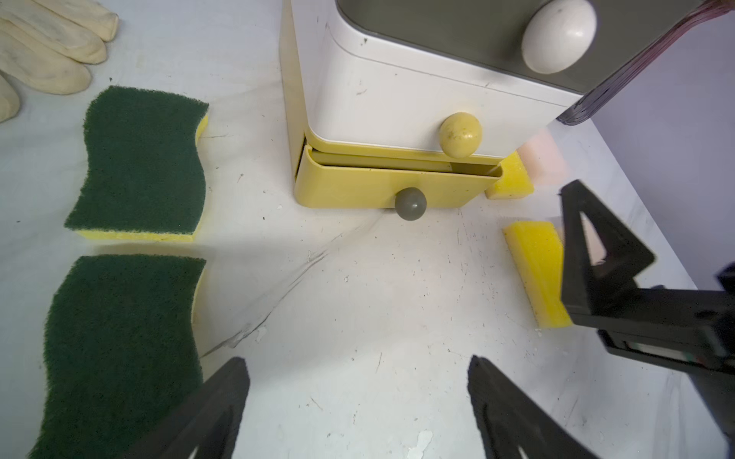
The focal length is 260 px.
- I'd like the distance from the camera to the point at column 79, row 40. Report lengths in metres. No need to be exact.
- Approximately 0.21 metres.
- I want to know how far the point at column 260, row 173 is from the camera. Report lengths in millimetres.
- Approximately 237 millimetres.
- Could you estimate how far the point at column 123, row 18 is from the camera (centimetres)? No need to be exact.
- Approximately 25 centimetres.
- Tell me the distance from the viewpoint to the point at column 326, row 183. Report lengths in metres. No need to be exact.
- Approximately 0.20 metres.
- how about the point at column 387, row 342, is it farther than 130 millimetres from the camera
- Yes.
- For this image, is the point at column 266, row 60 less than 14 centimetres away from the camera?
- No.
